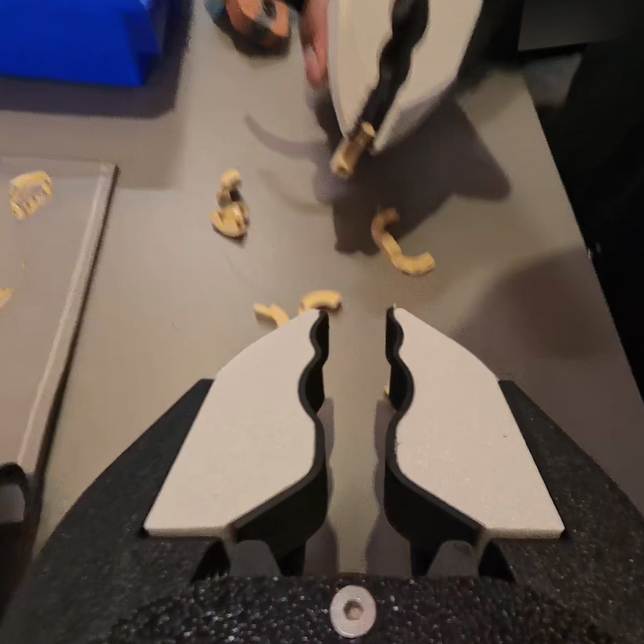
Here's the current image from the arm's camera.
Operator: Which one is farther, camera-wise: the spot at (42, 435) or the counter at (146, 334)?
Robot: the counter at (146, 334)
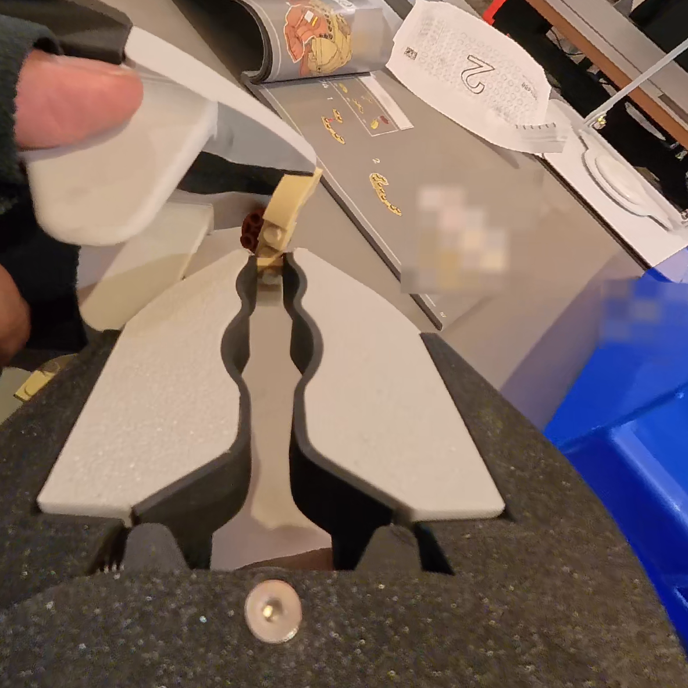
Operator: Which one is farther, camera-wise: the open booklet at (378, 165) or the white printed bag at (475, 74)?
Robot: the white printed bag
